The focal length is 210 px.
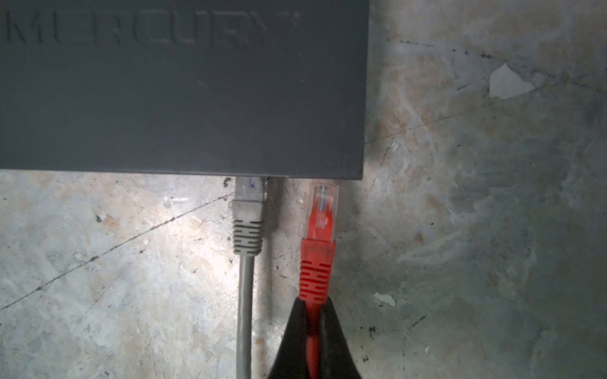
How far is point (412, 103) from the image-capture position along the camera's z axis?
102mm

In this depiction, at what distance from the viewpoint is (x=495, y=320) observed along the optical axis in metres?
0.105

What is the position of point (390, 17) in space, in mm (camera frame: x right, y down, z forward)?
(37, -74, 100)

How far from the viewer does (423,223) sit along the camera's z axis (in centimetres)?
10.4

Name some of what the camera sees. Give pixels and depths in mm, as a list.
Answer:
- switch [183, 98]: 80 mm

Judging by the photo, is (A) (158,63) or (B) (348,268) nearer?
(A) (158,63)

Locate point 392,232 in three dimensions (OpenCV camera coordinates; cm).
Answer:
(3.9, 2.1, 10.4)

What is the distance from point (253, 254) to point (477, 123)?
0.383ft

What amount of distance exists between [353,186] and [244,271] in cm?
6.1

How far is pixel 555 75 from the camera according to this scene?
0.328 ft

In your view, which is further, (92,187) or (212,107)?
(92,187)

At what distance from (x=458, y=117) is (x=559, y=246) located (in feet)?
0.251

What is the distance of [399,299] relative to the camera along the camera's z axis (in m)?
0.106

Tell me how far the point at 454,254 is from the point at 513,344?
0.052 m

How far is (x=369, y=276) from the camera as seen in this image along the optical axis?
0.105 metres

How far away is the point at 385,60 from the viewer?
0.101 metres

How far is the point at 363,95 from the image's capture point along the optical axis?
3.05 inches
